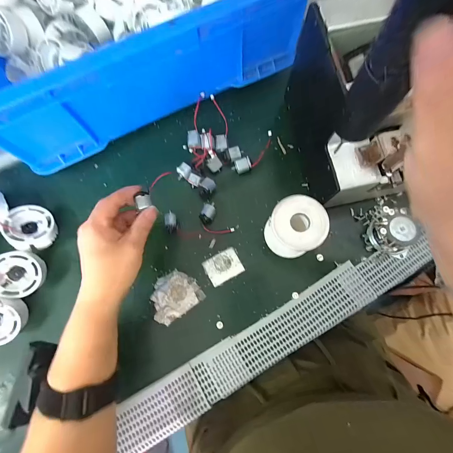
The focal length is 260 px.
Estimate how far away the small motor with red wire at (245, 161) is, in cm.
36.5
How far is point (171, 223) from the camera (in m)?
0.34
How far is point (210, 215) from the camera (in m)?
0.34
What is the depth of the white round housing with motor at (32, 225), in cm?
33.2
